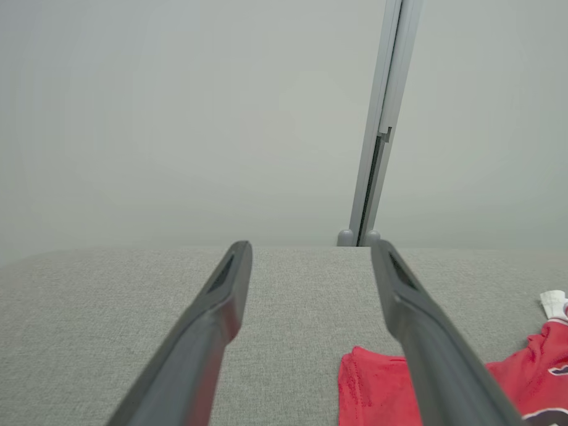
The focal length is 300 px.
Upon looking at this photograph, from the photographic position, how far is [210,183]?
0.72m

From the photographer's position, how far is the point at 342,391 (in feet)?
0.70

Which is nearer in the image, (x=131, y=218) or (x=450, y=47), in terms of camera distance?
(x=450, y=47)

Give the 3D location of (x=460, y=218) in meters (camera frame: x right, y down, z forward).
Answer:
(0.483, 0.015, 0.775)

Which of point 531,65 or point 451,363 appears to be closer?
point 451,363

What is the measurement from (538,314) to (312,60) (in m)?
0.58

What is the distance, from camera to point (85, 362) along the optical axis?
24.6 centimetres

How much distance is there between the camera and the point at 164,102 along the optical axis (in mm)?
646

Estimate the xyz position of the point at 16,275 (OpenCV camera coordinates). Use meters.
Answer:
(-0.313, 0.073, 0.375)

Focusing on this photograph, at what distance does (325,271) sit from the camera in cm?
37.9

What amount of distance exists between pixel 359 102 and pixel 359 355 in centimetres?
56.4

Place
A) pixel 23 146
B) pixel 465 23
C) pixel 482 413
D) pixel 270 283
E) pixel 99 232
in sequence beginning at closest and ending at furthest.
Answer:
pixel 482 413 < pixel 270 283 < pixel 465 23 < pixel 23 146 < pixel 99 232

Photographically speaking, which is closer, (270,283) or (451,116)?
(270,283)

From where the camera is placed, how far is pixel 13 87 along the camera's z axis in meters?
0.62

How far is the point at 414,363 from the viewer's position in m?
0.07

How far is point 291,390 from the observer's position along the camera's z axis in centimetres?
22.1

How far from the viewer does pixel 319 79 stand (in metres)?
0.64

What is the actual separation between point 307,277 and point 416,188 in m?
0.51

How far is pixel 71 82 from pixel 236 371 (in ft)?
2.15

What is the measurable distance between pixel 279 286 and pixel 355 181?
1.492ft

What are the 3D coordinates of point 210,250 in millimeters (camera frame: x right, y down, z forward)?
(-100, 53, 434)

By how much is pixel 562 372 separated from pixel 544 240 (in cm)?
83.7

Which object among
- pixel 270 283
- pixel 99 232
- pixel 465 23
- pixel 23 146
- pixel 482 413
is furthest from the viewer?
pixel 99 232
